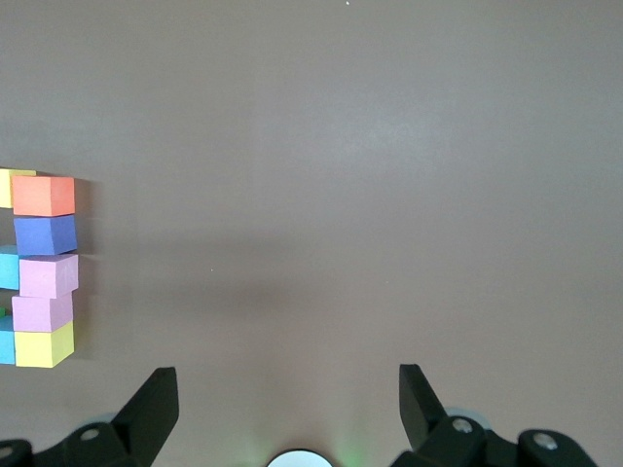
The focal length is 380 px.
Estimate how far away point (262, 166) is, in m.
0.64
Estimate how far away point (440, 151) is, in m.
0.64
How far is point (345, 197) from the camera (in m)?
0.65
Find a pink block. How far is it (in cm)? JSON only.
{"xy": [46, 276], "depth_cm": 60.5}
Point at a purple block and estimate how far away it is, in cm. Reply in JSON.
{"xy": [35, 315], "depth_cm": 61.3}
